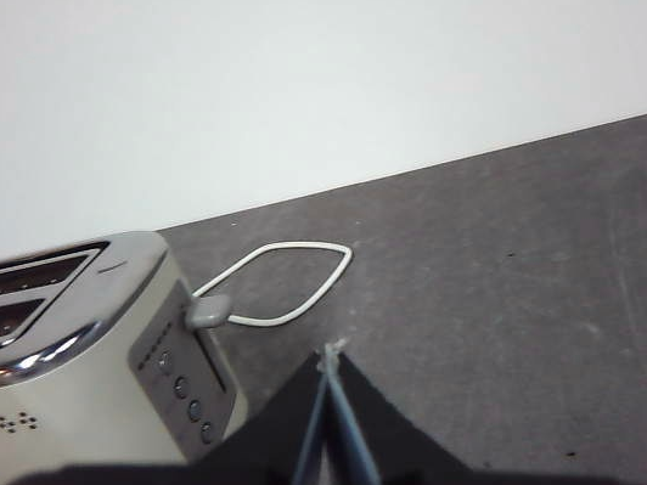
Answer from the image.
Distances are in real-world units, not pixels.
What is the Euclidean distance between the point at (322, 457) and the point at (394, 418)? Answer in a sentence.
My estimate is 1.1 inches.
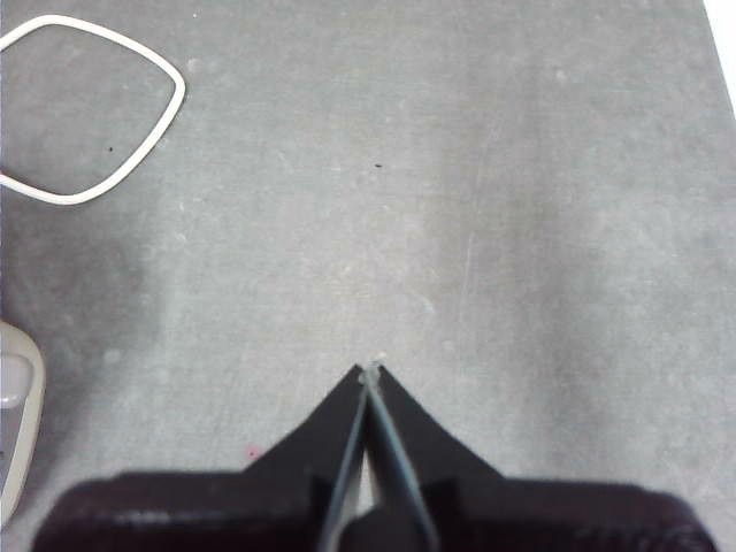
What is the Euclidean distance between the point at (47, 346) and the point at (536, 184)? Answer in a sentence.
My estimate is 16.5 inches.
